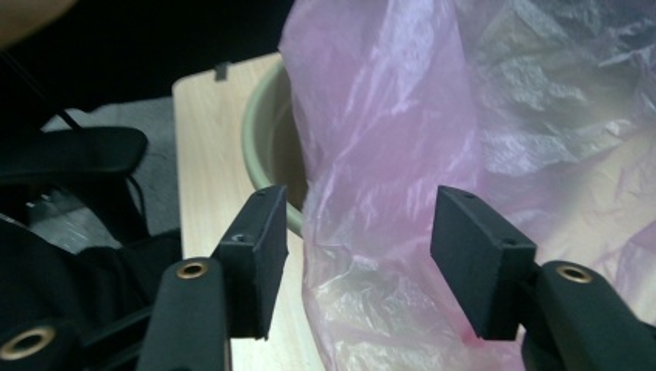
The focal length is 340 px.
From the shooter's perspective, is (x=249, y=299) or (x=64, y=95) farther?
(x=64, y=95)

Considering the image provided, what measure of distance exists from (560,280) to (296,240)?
34.4cm

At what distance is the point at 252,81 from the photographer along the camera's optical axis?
0.578 m

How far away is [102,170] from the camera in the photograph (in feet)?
1.562

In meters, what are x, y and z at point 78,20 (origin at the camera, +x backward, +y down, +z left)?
(-1.064, -0.525, 0.795)

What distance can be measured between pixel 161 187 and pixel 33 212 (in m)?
0.446

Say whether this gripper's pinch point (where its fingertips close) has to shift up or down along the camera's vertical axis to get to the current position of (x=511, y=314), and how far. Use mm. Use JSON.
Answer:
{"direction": "down", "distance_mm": 22}

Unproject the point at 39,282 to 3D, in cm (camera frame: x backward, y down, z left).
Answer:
(-39.1, 11.4, 33.8)

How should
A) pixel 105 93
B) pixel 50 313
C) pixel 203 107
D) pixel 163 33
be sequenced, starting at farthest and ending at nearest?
pixel 105 93 → pixel 163 33 → pixel 203 107 → pixel 50 313

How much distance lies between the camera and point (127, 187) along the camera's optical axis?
59.8cm

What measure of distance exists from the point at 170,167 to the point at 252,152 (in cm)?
132.9

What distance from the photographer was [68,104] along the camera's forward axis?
130.6cm

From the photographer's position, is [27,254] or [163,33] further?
[163,33]

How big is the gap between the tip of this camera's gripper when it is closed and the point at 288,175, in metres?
0.166

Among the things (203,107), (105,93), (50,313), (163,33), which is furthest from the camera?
(105,93)

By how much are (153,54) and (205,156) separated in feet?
3.088

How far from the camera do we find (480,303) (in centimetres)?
7.7

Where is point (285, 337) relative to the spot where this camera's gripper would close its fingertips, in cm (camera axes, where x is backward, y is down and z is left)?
(-21.9, 14.4, 5.0)

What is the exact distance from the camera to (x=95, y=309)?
1.321 feet

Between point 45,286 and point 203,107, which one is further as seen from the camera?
point 203,107

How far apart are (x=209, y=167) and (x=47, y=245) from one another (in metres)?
0.229

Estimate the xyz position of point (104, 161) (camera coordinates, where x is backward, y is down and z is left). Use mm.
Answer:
(-484, -34, 324)

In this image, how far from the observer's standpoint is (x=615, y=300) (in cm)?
5.9

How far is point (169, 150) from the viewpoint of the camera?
1.454 m

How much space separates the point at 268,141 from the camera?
244mm

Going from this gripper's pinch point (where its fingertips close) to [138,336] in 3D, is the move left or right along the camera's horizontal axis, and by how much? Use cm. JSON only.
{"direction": "left", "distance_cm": 4.4}

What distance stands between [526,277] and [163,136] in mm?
1656
